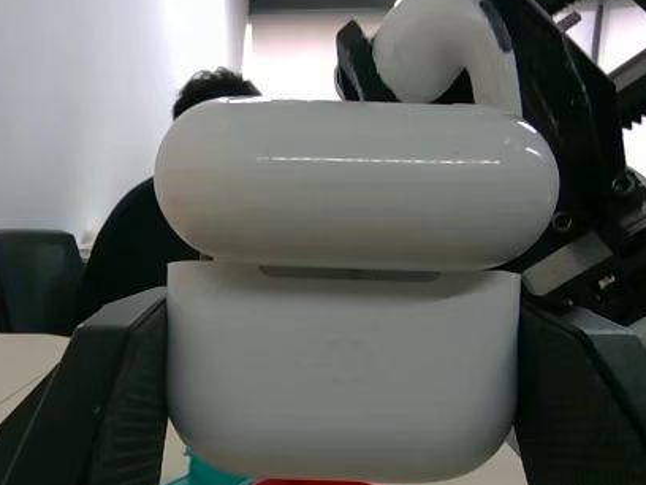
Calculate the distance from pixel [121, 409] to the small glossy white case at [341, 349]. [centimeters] ~3.0cm
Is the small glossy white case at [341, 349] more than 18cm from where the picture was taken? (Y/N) N
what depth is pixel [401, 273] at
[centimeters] ~8.6cm
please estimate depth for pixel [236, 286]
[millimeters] ~86mm
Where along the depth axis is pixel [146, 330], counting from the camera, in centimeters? ~8.1cm
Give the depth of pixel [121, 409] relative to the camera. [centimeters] ~6.8cm
